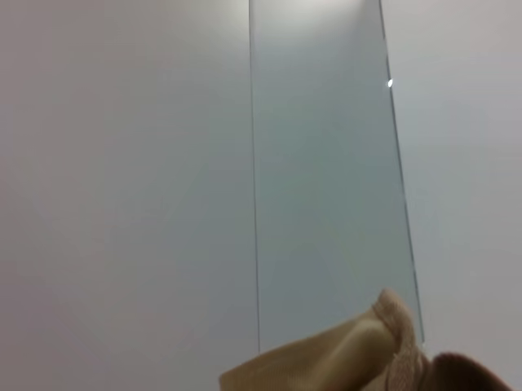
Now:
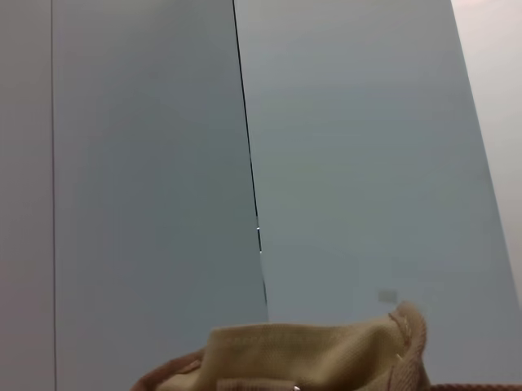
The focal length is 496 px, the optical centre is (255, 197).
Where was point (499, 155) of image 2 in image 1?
out of view
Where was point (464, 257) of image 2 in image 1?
out of view
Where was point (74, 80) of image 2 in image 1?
[268, 163]
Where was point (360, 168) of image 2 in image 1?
[521, 231]
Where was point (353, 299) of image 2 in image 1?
[516, 363]
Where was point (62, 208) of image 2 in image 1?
[261, 269]
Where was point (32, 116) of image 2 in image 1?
[240, 195]
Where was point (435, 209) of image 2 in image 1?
out of view
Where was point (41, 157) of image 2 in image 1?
[246, 228]
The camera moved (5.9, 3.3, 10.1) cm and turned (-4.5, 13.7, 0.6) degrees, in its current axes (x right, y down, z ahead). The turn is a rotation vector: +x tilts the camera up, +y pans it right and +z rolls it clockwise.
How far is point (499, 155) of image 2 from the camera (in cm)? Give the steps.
Same point in image 1: out of view, so can't triangulate
Depth by eye ~ 97.5 cm
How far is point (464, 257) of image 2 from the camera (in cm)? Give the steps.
Same point in image 1: out of view, so can't triangulate
Depth by eye ~ 79.5 cm
